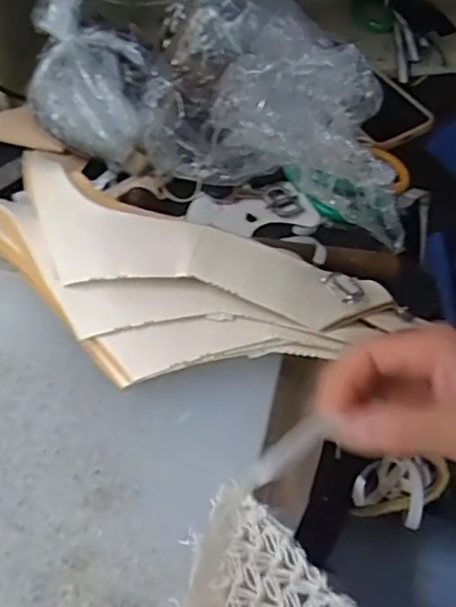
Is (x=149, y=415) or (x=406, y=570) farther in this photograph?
(x=406, y=570)

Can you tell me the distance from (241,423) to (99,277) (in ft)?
0.441

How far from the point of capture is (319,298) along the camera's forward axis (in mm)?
402

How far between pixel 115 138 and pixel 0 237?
140 mm

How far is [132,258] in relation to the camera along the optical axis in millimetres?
408

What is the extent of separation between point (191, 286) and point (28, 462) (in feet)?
0.463

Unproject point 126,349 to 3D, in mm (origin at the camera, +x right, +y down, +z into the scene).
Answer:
(-64, 29, 390)

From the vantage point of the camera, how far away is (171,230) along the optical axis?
42.1 centimetres

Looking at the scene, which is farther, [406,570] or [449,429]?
[406,570]

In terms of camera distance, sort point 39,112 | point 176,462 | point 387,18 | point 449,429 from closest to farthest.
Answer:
1. point 449,429
2. point 176,462
3. point 39,112
4. point 387,18

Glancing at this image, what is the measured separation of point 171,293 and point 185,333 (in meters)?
0.028

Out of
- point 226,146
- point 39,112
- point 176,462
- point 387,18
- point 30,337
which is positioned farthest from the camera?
point 387,18

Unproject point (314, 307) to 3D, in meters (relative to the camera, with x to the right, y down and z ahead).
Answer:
(0.056, 0.002, 0.396)

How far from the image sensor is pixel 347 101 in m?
0.513

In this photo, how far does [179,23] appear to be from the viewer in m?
0.601

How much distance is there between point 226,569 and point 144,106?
433 mm

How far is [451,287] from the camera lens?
2.228 ft

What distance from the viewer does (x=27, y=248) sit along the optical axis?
0.448m

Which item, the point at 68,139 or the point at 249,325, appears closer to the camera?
the point at 249,325

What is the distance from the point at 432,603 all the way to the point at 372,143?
390mm

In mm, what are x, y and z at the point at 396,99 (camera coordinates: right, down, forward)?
(175, -213, 623)

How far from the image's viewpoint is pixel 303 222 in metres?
0.536

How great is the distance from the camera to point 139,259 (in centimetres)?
40.7
